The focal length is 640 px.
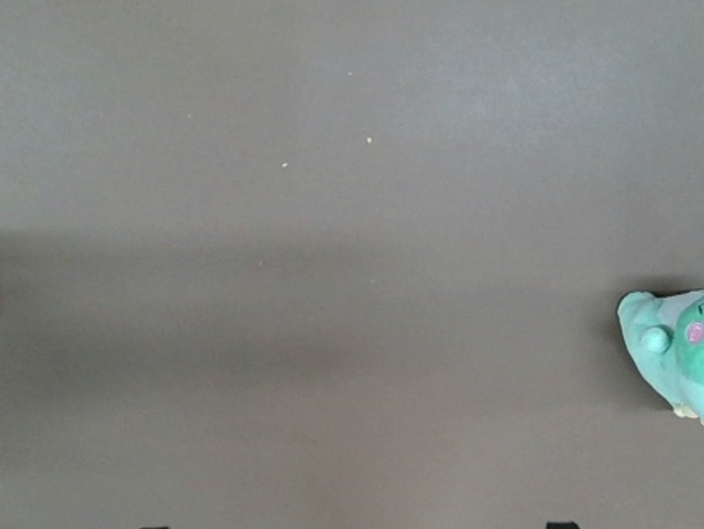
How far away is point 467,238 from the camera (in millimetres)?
606

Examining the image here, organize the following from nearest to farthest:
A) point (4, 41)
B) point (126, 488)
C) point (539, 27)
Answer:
point (539, 27) < point (4, 41) < point (126, 488)

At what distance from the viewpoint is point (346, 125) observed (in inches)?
23.59

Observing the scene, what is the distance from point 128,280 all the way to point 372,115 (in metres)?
0.289

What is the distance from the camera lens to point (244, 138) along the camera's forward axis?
0.610 metres

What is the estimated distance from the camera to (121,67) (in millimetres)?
610

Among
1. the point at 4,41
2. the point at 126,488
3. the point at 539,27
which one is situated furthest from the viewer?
the point at 126,488

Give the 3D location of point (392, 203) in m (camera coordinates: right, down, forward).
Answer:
(0.039, -0.057, 0.608)

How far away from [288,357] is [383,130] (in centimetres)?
24.2

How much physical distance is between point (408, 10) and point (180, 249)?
1.013 ft

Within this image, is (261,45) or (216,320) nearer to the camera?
(261,45)

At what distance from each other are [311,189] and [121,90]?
0.642 feet

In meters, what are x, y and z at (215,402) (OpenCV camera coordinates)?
(-0.140, 0.143, 0.659)

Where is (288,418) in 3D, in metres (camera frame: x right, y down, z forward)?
(-0.065, 0.160, 0.655)

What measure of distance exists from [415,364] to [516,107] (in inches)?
10.44

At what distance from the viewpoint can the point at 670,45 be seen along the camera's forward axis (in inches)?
22.01

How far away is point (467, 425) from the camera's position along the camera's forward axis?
2.094ft

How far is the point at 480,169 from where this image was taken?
1.950 ft

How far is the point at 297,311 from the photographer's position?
634mm

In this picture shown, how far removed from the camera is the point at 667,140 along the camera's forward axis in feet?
1.880

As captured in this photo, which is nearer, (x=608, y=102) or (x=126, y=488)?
(x=608, y=102)

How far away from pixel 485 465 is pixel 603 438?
12.6 centimetres
